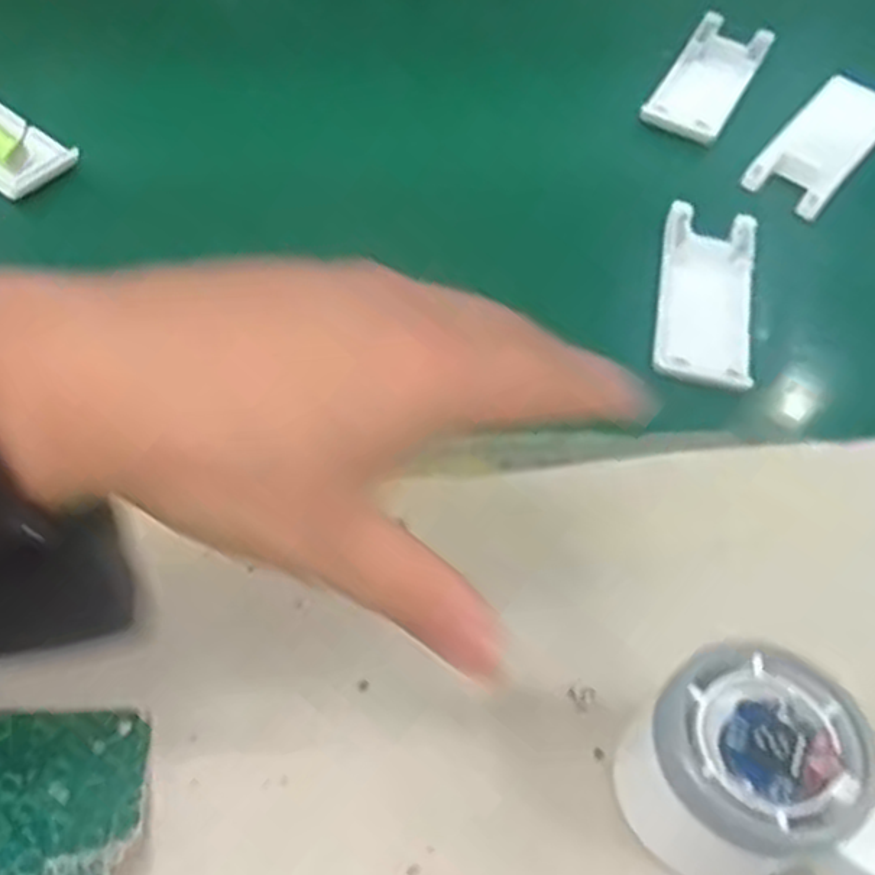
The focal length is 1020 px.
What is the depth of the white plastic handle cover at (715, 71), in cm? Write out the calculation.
Opposite edges: (764, 29), (694, 143)
Physical size: about 7.0 cm
Apparent size = sqrt((764 - 694)^2 + (143 - 29)^2) = 134 px
Distance = focal length * physical size / apparent size = 1020 * 7.0 / 134 = 53.3 cm
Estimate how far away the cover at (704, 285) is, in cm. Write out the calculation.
Opposite edges: (740, 214), (726, 389)
Physical size: about 7.8 cm
Apparent size = sqrt((740 - 726)^2 + (389 - 214)^2) = 176 px
Distance = focal length * physical size / apparent size = 1020 * 7.8 / 176 = 45.2 cm
